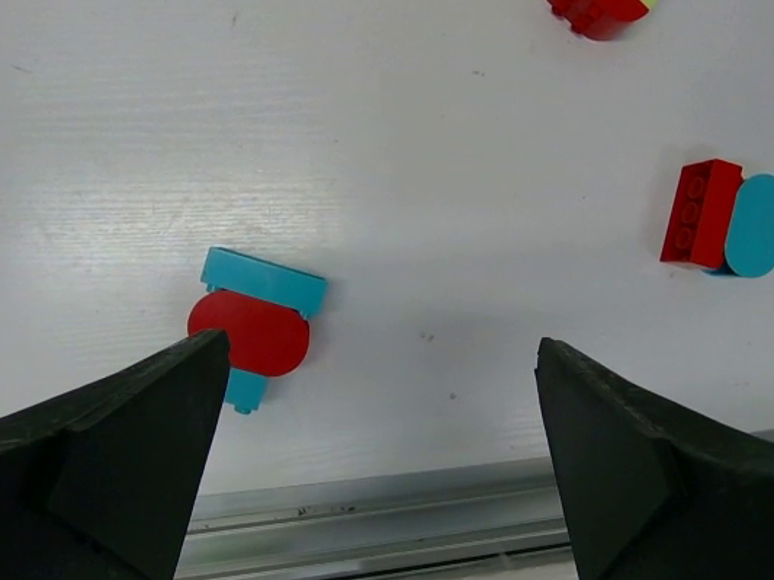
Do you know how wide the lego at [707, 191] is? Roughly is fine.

35mm.

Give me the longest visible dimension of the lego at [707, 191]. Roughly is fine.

62mm.

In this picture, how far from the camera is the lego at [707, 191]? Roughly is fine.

333mm.

